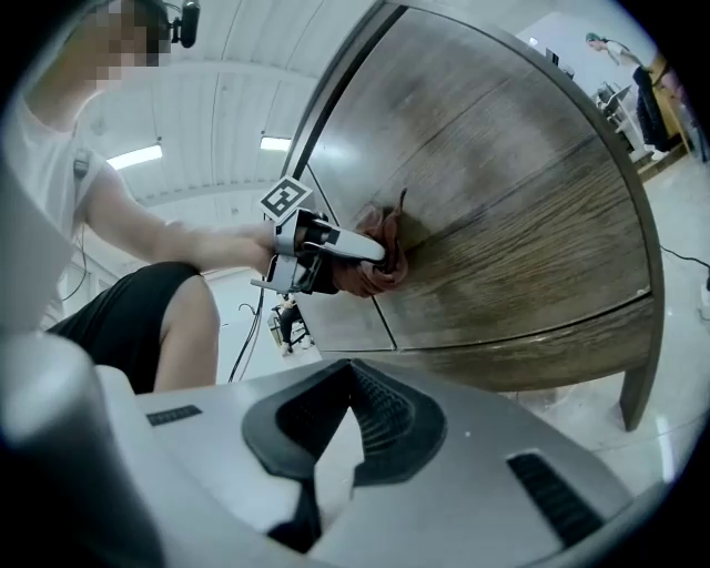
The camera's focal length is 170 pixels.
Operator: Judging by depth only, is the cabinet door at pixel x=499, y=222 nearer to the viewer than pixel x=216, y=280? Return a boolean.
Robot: True
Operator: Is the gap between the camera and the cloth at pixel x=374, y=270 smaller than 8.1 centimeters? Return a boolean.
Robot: False
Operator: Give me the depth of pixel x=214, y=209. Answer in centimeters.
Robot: 256.2 centimeters
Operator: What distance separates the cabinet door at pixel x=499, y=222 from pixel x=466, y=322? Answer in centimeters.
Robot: 12.6 centimeters
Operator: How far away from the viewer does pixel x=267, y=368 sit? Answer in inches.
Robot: 56.7 inches
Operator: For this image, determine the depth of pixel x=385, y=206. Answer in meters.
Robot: 0.233 meters
